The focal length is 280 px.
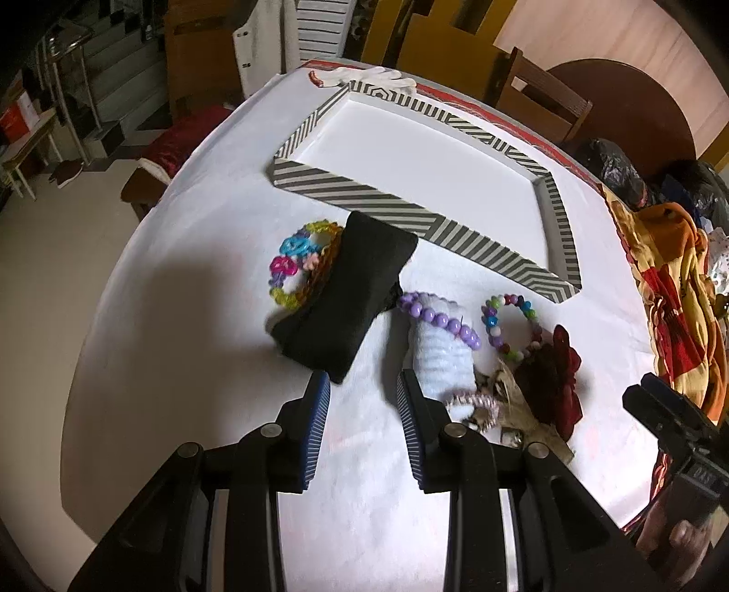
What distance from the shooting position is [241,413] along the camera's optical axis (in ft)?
0.522

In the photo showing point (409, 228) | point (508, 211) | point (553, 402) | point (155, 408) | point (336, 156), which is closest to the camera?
point (155, 408)

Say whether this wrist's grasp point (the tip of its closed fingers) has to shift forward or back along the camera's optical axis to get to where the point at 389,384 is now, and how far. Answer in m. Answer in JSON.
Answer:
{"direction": "forward", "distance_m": 0.059}

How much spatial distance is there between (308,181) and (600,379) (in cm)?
39.2

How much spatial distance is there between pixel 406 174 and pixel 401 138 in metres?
0.076

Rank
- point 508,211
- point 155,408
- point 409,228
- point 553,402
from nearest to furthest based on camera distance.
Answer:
1. point 155,408
2. point 553,402
3. point 409,228
4. point 508,211

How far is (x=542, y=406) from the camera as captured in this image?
18.8cm

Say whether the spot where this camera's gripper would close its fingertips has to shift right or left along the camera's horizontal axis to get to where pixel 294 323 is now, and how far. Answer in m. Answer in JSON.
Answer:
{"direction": "left", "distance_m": 0.044}

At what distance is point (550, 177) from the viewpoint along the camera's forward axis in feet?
1.072

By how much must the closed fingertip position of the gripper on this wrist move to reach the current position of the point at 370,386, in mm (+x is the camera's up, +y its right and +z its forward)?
(-20, 4, 56)

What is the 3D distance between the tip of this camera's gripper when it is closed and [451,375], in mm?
63

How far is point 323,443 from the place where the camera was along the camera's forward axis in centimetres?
16.4

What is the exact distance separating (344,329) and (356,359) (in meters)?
0.034

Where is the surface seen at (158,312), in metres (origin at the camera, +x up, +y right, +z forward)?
(-0.005, -0.155, 0.168)

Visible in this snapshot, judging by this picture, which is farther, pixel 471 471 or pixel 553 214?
pixel 553 214

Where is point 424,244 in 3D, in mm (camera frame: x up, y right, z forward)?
(56, 53, 246)

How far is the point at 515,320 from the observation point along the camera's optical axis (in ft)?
0.787

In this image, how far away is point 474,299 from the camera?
0.775ft

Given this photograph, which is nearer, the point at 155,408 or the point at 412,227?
the point at 155,408

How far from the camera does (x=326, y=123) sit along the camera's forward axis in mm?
287

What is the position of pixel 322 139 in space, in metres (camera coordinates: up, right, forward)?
(0.190, -0.049, 0.275)

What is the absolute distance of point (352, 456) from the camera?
16.5 centimetres

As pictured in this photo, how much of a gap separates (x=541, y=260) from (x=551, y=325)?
0.271 feet

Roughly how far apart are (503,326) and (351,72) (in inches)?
18.49

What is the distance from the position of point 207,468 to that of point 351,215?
16.4cm

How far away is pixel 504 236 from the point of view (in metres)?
0.281

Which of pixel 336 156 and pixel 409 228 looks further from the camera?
pixel 336 156
